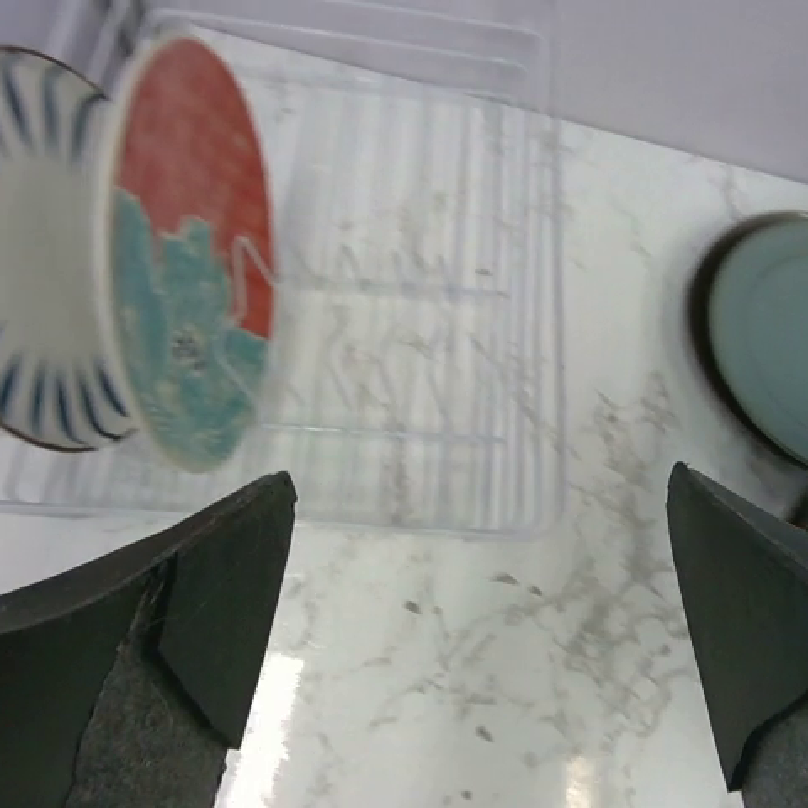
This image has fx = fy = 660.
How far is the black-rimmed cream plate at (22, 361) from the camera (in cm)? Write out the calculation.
Physical size ≈ 18.6 cm
Edges: (7, 48), (38, 444)
Size in pixels = √((38 − 7)² + (444 − 48)²) = 397 px
Distance = focal length × physical size ÷ size in pixels = 660 × 18.6 ÷ 397 = 30.9 cm
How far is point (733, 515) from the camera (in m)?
0.111
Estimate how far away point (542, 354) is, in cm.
48.8
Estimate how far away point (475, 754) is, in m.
0.387
